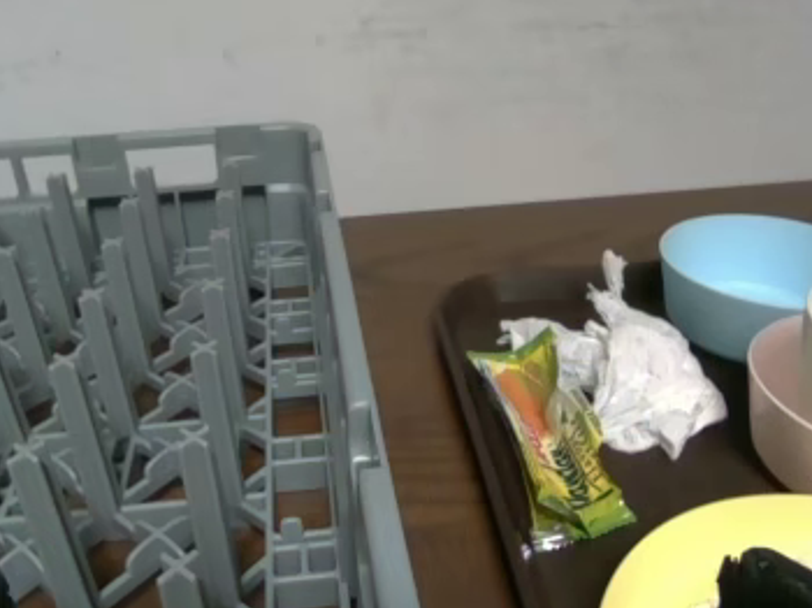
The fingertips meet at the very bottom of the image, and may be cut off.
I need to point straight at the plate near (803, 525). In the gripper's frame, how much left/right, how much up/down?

17.7 cm to the right; 12.8 cm down

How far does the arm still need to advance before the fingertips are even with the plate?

16.2 cm

